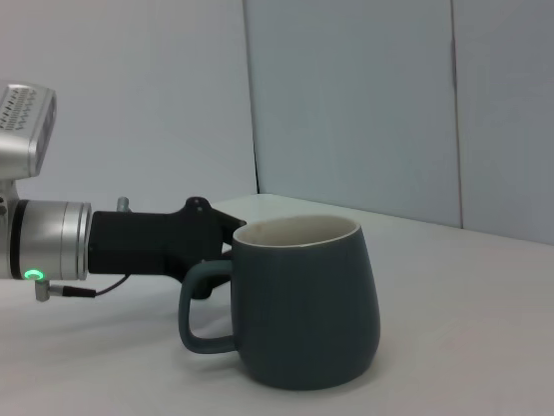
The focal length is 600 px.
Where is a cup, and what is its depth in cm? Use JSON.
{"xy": [306, 303], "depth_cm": 35.7}
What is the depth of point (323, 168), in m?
0.849
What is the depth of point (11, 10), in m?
0.767
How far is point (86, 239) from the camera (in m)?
0.427
